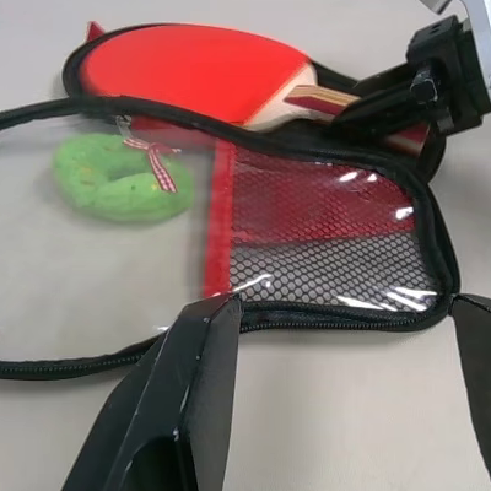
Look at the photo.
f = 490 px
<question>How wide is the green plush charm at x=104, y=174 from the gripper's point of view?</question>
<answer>0.07 m</answer>
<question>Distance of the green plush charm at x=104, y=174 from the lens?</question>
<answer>0.25 m</answer>
